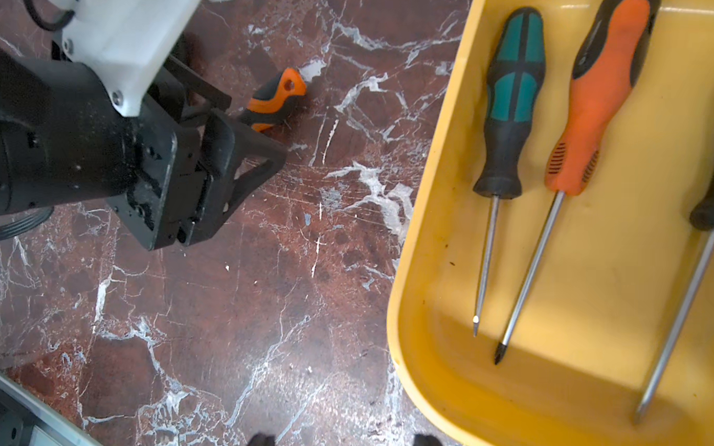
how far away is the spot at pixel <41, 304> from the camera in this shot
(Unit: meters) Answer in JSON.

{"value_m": 0.337}

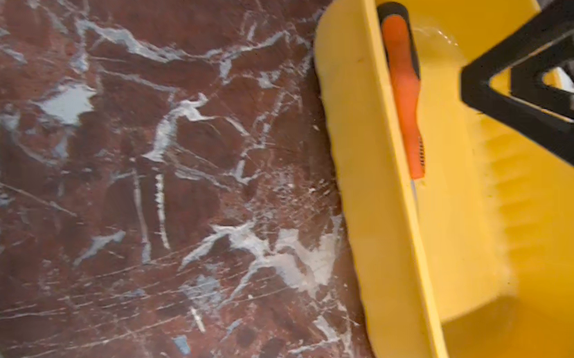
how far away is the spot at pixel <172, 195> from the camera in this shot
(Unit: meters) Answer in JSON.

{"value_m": 0.219}

